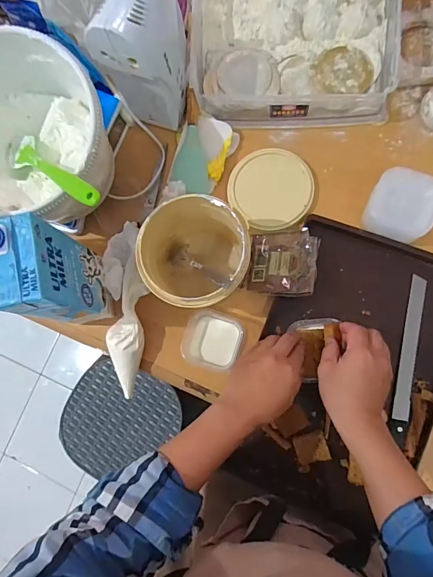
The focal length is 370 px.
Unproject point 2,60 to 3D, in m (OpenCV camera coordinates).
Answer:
(-0.266, -0.282, 0.465)

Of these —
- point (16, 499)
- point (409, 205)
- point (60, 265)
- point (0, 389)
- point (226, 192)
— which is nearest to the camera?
point (60, 265)

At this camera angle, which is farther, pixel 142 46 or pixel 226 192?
pixel 226 192

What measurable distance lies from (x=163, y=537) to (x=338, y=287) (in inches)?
14.66

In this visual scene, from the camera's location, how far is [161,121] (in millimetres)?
569

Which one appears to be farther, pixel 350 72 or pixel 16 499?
pixel 16 499

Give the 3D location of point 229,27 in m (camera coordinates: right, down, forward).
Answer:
(0.021, -0.412, 0.599)

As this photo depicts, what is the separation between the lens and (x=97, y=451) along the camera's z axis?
798 mm

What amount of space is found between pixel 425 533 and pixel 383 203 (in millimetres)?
379

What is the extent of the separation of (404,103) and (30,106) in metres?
0.54

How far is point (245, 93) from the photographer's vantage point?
1.778 feet

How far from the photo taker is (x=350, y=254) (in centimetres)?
52.2

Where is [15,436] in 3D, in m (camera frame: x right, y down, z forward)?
(-0.725, 0.535, 1.299)

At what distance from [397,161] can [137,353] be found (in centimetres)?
46.2

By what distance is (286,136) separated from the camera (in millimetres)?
572

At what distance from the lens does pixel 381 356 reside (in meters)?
0.39

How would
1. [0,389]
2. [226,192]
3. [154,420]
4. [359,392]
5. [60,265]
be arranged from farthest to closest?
[0,389] → [154,420] → [226,192] → [60,265] → [359,392]

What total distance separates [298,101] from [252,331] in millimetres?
330

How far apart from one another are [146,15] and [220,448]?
48.0 centimetres

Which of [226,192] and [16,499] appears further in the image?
[16,499]

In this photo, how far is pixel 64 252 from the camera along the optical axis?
1.429 feet

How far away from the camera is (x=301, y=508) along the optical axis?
0.48 metres

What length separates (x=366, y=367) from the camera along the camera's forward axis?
14.84 inches
